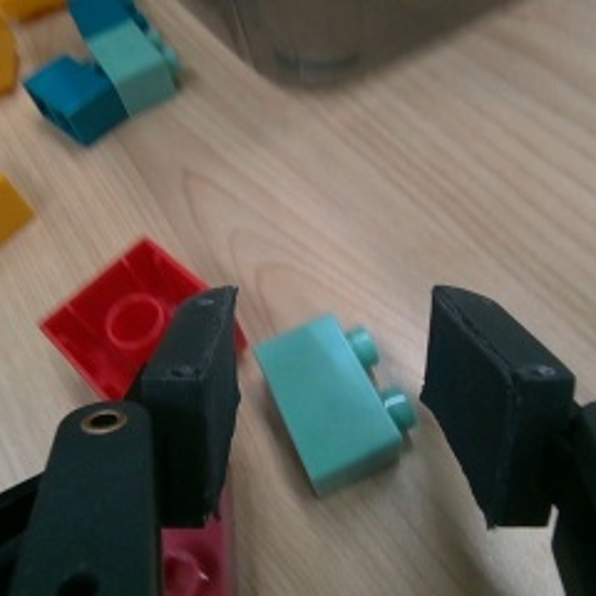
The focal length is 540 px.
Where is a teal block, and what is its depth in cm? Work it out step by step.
Pixel: (346, 423)
Edges: (306, 323), (373, 470)
Size in the image = √((373 - 306)² + (470 - 323)²) = 162 px
Real size ≈ 3.4 cm
Distance from the camera = focal length × real size / size in the image = 540 × 3.4 / 162 = 11.3 cm
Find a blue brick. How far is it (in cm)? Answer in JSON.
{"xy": [68, 88], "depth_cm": 18.0}
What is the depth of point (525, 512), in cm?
7.4
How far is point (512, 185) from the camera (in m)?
0.147
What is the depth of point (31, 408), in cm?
13.4
